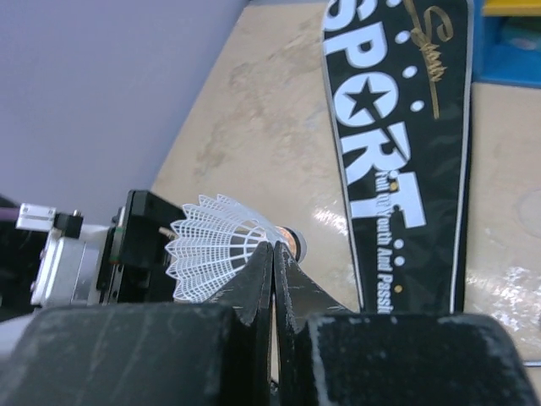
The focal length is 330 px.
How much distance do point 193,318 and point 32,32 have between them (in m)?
0.742

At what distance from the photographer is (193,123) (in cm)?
80.3

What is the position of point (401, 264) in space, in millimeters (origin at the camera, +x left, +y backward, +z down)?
(-168, -451, 76)

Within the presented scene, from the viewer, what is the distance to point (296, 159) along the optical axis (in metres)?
0.618

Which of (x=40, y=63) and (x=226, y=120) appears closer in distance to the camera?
(x=40, y=63)

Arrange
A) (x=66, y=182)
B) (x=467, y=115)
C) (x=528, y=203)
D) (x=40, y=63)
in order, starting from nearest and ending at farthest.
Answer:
(x=528, y=203) < (x=467, y=115) < (x=40, y=63) < (x=66, y=182)

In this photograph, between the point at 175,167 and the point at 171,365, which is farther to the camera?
the point at 175,167

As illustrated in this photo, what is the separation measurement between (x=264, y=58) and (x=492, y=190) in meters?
0.541

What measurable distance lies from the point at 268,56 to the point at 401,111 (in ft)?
1.187

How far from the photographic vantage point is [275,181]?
2.049 ft

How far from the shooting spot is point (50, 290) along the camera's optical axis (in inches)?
7.40

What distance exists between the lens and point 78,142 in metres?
0.672

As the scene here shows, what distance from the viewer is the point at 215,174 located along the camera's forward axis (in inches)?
27.91

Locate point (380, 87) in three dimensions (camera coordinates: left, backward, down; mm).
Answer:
(-170, -544, -198)

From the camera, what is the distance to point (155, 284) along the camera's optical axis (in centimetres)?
30.0

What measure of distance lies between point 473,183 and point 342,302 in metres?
0.250

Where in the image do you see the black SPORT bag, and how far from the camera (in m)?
(397, 144), 0.511 m

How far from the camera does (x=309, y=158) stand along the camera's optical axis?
60.3 centimetres

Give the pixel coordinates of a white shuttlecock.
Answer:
[215, 249]
